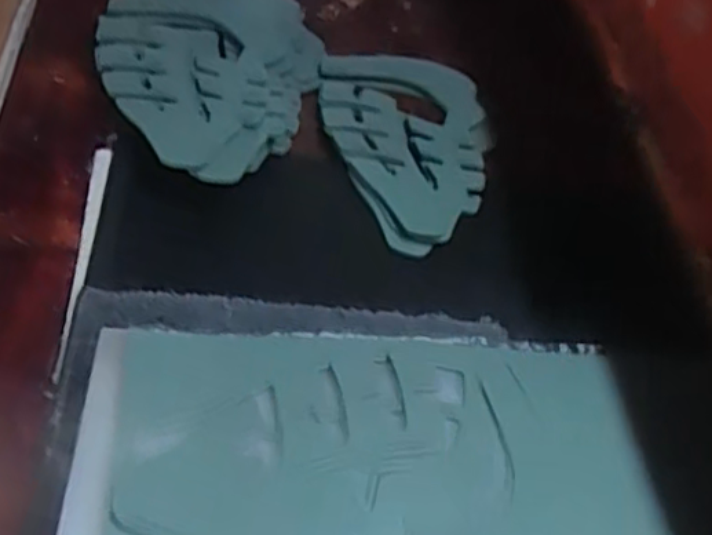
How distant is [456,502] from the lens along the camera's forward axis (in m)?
0.37

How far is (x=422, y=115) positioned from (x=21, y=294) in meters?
0.30

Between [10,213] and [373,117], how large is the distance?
0.24 m

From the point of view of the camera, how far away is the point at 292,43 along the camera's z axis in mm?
599

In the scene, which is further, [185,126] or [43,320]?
[185,126]

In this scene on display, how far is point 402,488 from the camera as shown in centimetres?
36.3

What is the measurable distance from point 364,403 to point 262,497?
6.6cm

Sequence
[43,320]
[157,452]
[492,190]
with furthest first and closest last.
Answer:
[492,190] > [43,320] > [157,452]

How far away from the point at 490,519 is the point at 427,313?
0.14 meters

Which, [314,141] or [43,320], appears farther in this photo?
[314,141]

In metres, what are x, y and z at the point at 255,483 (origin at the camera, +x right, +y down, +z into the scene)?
(-0.042, 0.090, 0.352)

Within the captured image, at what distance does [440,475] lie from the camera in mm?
374

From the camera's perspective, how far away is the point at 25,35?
0.56 meters

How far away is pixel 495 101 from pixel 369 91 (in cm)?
9.1

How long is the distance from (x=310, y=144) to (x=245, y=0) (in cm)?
13.9

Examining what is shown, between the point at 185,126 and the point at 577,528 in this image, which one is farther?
the point at 185,126

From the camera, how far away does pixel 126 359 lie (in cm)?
38.0

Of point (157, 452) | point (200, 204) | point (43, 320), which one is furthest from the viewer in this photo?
point (200, 204)

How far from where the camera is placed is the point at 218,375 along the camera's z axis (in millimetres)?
383

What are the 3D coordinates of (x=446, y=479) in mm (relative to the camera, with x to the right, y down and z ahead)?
(41, 95, 374)

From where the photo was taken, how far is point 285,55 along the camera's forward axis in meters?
0.59

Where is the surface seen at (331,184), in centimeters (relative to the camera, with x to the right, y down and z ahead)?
(-1.6, -5.3, 52.8)

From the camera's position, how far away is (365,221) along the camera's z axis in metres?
0.51
